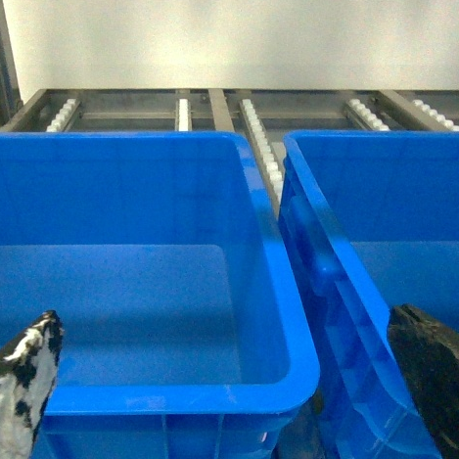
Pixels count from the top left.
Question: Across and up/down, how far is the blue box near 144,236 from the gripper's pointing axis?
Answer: Left 2.7 inches, down 7.5 inches.

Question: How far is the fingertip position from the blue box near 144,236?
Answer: ~16.5 inches.

